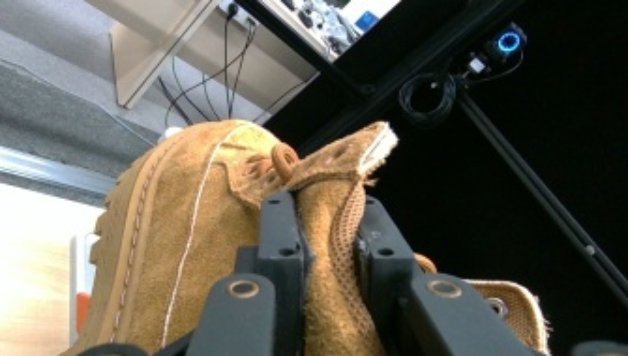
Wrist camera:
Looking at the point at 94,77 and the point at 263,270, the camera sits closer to the point at 263,270.
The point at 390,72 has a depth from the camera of 1.334m.
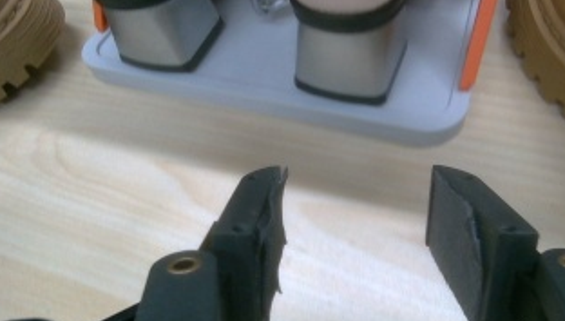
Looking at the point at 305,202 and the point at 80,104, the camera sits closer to the point at 305,202.
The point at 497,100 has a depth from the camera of 0.196m.
